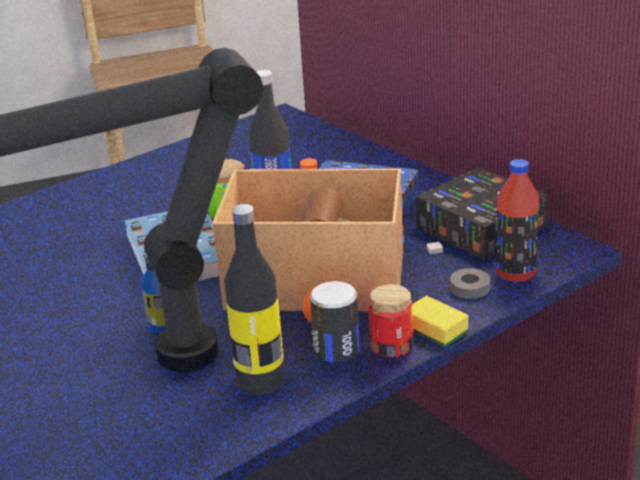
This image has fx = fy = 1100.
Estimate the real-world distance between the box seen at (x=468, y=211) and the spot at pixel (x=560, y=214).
0.26 meters
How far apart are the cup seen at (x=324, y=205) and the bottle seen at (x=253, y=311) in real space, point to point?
0.34 meters
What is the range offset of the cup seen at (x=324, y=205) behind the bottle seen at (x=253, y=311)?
0.28 meters
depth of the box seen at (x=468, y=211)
2.01 meters
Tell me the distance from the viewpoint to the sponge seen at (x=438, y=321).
1.77 meters
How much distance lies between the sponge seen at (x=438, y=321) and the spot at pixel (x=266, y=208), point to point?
0.42 meters
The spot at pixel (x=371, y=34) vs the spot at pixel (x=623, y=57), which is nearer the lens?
the spot at pixel (x=623, y=57)
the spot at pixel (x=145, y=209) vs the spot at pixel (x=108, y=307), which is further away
the spot at pixel (x=145, y=209)
